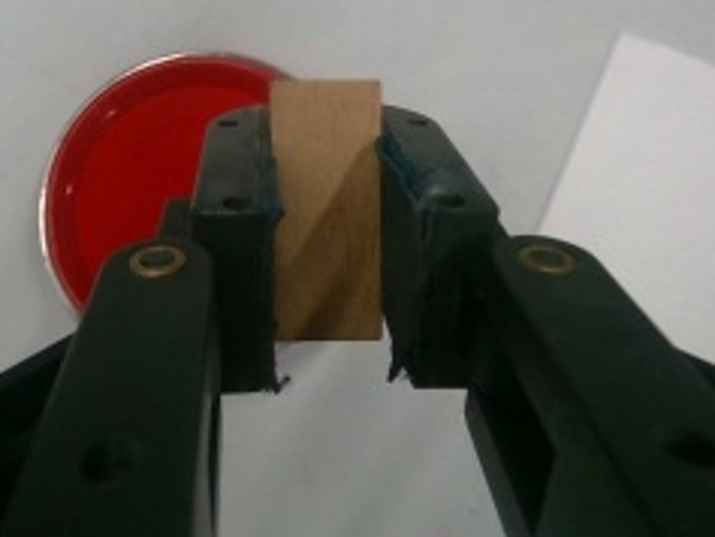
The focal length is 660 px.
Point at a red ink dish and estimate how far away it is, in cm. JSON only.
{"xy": [125, 155], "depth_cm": 16.6}
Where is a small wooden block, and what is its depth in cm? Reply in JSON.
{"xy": [324, 113], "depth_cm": 10.0}
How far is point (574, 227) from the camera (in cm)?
17.0
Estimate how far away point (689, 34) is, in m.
0.17
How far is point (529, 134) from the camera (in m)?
0.17
